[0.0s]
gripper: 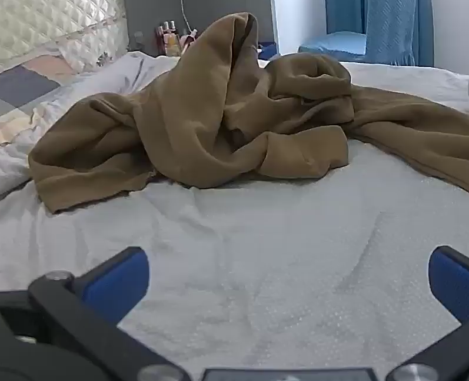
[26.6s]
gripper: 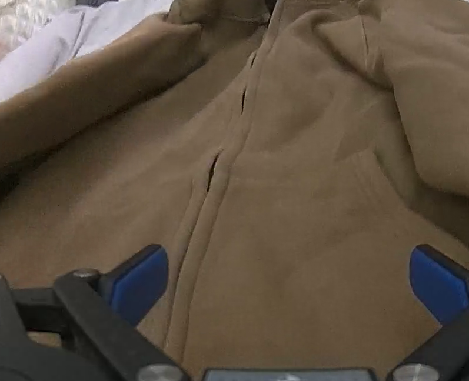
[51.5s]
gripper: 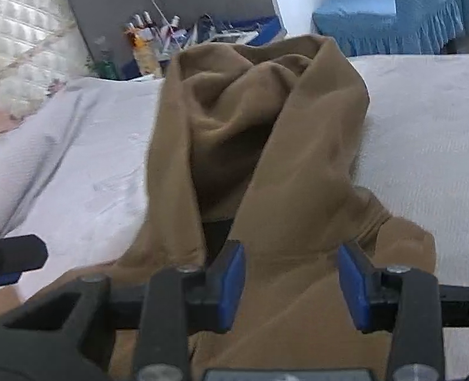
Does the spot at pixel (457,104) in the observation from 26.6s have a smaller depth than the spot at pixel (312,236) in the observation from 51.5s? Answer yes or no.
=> Yes.
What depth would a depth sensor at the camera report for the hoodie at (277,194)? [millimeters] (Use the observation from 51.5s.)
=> 378
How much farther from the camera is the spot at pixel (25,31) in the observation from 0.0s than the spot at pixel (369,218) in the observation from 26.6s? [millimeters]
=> 968
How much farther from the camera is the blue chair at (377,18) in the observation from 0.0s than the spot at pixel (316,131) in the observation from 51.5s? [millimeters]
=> 1282
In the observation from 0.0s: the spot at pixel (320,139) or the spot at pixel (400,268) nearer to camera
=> spot at pixel (400,268)
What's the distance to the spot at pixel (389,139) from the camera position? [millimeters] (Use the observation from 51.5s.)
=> 451
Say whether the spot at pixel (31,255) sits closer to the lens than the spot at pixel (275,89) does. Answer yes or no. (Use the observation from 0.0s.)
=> Yes.
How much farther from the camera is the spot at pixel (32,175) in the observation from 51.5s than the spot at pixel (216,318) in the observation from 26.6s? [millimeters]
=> 432
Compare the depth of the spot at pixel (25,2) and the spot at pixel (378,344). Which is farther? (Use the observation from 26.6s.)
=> spot at pixel (25,2)
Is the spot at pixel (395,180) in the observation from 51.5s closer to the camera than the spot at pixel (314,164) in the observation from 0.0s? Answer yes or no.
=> Yes.
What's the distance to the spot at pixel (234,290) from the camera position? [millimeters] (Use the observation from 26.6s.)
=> 235
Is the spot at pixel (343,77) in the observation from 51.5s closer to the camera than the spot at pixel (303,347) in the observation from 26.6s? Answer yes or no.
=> No.
